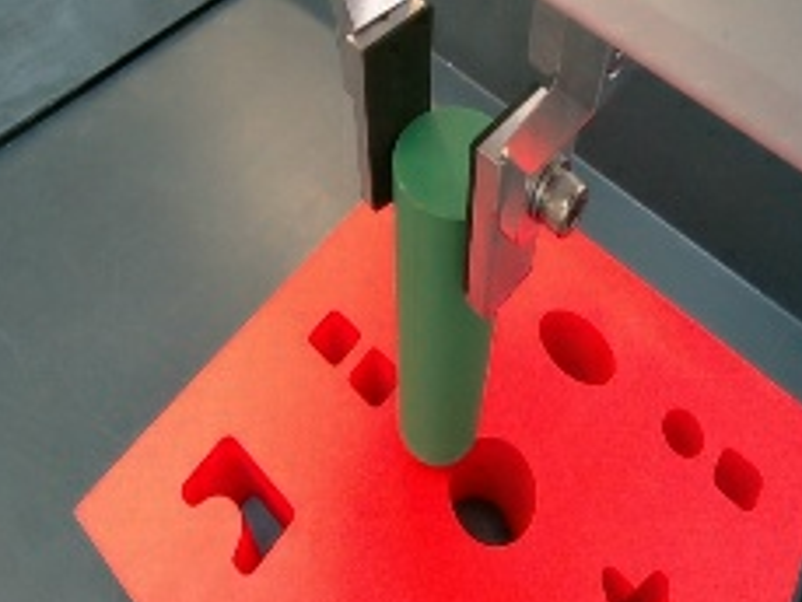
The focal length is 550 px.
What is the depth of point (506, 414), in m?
0.238
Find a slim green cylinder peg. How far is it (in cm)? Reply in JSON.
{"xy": [443, 348], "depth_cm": 16.8}
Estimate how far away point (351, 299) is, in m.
0.261
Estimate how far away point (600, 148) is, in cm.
37.0
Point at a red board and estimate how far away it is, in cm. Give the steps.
Position in the image: (323, 593)
Edge pixels: (117, 464), (800, 561)
Apparent size = √((800 - 117)² + (561 - 464)²) = 690 px
True size ≈ 27.6 cm
Depth = focal length · true size / apparent size = 550 · 27.6 / 690 = 22.0 cm
